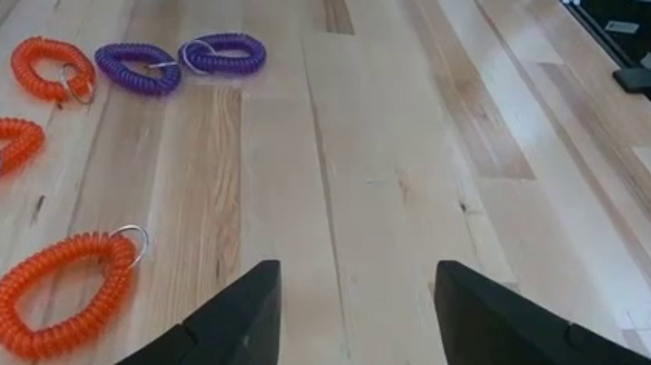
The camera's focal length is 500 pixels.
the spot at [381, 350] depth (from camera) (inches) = 8.4
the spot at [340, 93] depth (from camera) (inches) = 13.6
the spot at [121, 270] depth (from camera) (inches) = 8.3
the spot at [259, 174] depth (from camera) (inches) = 10.9
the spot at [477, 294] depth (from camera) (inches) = 3.4
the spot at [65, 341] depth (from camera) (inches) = 7.4
